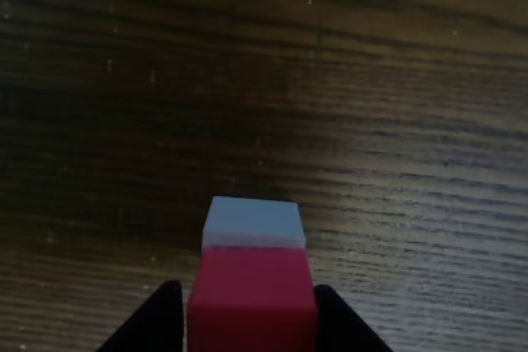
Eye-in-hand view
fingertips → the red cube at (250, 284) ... 0.012 m.
